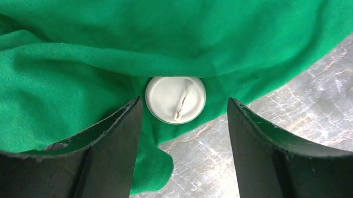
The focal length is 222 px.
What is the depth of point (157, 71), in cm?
13.5
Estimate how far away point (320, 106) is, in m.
0.171
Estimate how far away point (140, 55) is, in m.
0.132
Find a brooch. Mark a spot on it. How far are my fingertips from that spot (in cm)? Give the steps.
Where the fingertips would meet: at (185, 103), depth ≈ 14.9 cm
Brooch: at (176, 100), depth ≈ 15.7 cm
Ahead = object depth − fingertip depth = 15.7 − 14.9 = 0.8 cm
Right of the fingertips ≈ -0.7 cm
Down from the fingertips ≈ -0.2 cm
Distance = √(ahead² + right² + down²) = √(0.8² + (-0.7)² + (-0.2)²) = 1.1 cm
